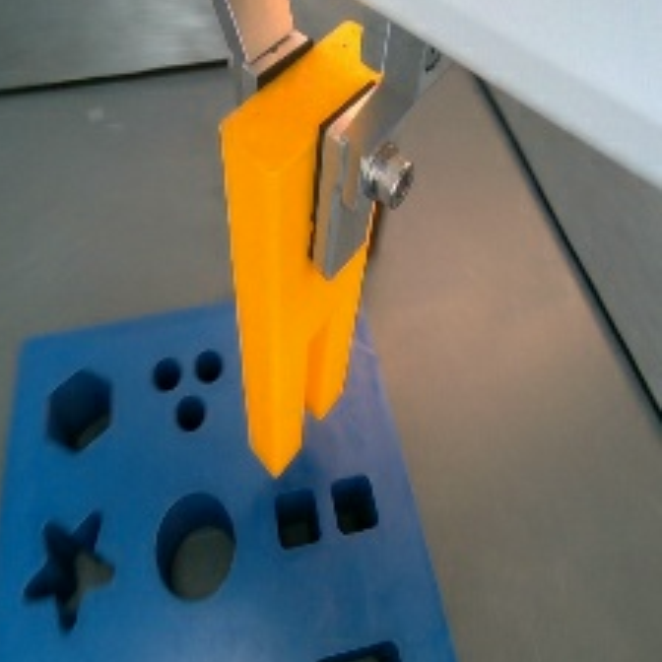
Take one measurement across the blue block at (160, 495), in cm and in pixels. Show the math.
Actual size ≈ 22.9 cm
Endpoints: (4, 495), (412, 495)
Size in the image = 412 - 4 = 408 px
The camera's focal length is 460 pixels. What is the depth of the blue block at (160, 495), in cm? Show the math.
Depth = focal length · actual size / size in the image = 460 · 22.9 / 408 = 25.8 cm
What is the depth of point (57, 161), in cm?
45.0
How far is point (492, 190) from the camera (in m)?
0.438
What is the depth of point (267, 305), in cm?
14.3
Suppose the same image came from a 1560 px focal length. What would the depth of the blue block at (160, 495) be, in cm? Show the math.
Depth = focal length · actual size / size in the image = 1560 · 22.9 / 408 = 87.6 cm
